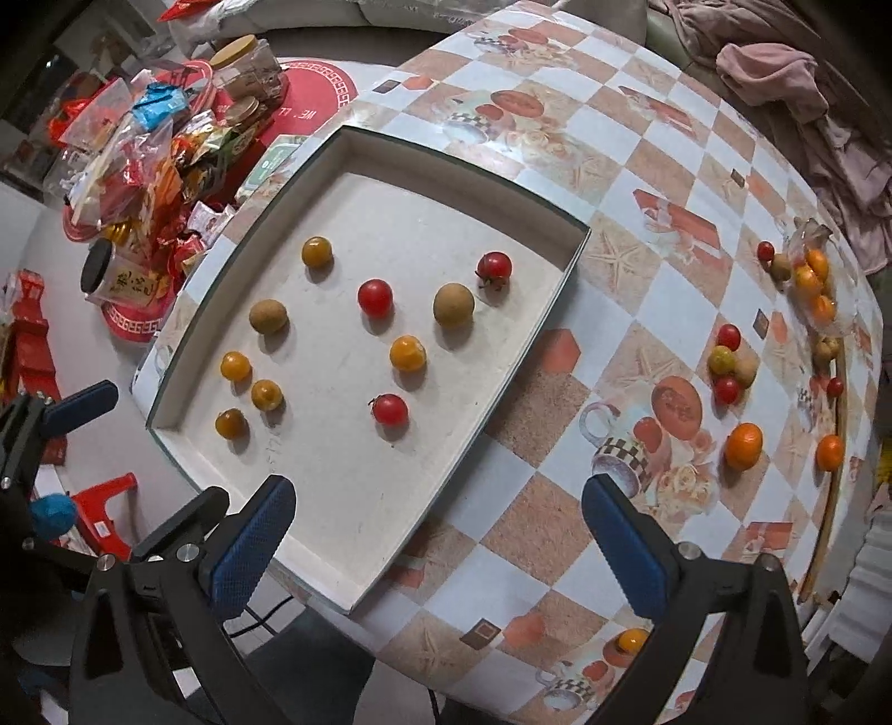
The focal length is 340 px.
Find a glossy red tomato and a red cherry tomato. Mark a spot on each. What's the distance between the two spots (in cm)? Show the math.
Glossy red tomato: pixel (494, 267), depth ≈ 20.4 cm
Red cherry tomato: pixel (376, 295), depth ≈ 20.6 cm
Difference across the image ≈ 7.5 cm
Depth difference = 20.6 - 20.4 = 0.2 cm
Straight-line distance = sqrt(difference across the image^2 + depth difference^2) = sqrt(7.5^2 + 0.2^2) = 7.5 cm
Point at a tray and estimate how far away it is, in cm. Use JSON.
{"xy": [407, 214], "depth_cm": 23.3}
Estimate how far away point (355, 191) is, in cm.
24.0
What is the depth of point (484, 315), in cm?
22.1
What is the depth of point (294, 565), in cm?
18.9
